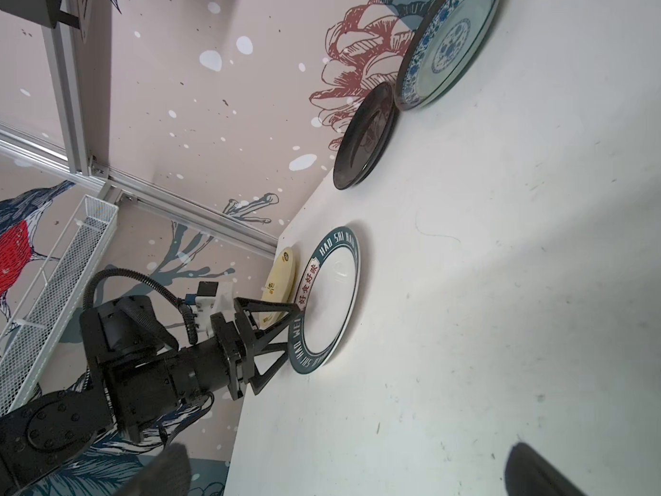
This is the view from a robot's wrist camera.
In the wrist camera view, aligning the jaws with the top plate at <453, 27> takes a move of 4.8 inches right and 6.2 inches up.
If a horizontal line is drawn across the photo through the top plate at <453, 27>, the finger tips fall below it.
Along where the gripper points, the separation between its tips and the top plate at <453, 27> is 14.7 inches.
